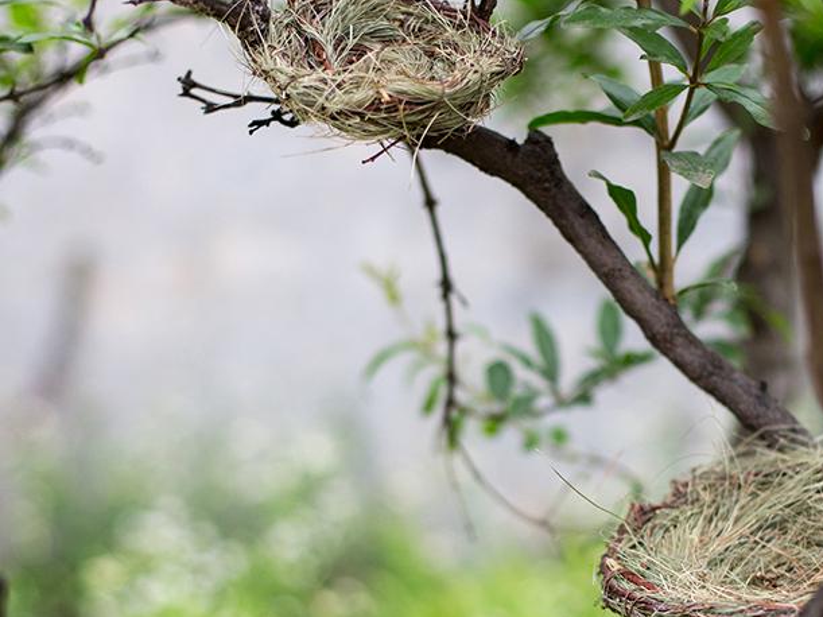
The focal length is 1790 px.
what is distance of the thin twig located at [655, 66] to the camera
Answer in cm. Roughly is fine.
80 centimetres
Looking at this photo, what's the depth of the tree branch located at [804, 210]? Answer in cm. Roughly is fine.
62 centimetres
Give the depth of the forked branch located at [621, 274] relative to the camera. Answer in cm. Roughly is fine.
81 centimetres
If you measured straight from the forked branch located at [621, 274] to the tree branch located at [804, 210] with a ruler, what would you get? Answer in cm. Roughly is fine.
20 centimetres
